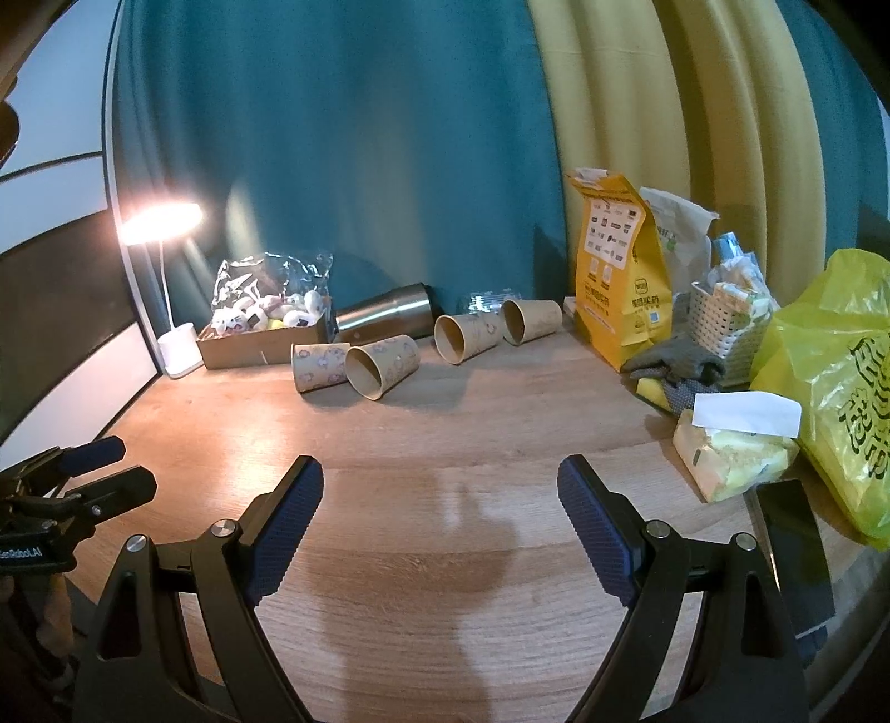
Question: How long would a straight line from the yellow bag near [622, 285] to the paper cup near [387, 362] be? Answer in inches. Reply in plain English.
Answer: The distance from the yellow bag near [622, 285] to the paper cup near [387, 362] is 12.0 inches.

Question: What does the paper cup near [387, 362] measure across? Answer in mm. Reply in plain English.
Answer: Measured across, the paper cup near [387, 362] comes to 60 millimetres.

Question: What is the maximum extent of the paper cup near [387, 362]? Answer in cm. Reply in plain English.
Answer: In real life, the paper cup near [387, 362] is about 9.9 centimetres long.

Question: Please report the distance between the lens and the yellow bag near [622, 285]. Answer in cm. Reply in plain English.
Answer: Along the camera's viewing axis, the yellow bag near [622, 285] is 36.9 centimetres out.

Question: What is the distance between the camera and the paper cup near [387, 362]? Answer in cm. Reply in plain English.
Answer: Looking through the camera, the paper cup near [387, 362] is about 41.4 centimetres away.

